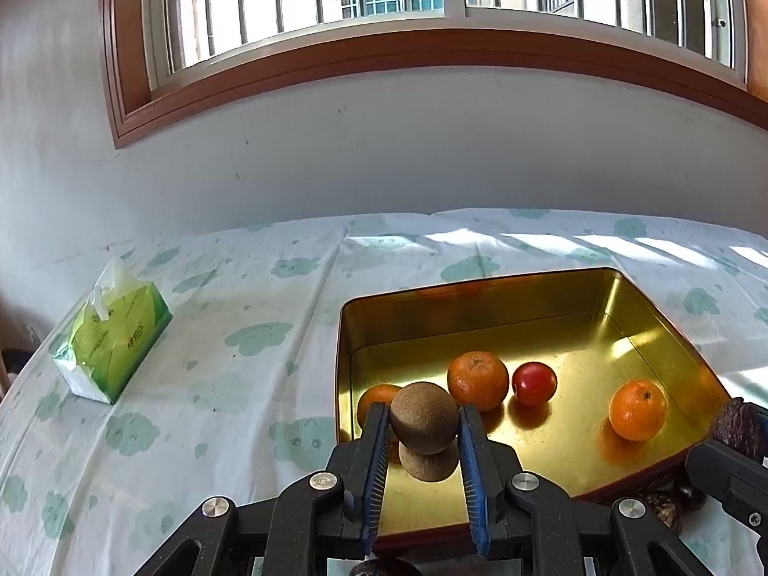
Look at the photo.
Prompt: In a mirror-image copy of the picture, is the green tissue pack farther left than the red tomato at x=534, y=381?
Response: No

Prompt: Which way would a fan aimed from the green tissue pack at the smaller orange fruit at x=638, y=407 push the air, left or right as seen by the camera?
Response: Right

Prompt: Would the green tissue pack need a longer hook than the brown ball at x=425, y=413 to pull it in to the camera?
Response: Yes

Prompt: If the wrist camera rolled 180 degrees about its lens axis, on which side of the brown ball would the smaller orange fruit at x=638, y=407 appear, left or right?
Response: Left

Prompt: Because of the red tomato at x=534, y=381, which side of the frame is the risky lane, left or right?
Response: Right

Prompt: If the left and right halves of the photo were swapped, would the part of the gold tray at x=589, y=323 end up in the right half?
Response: No

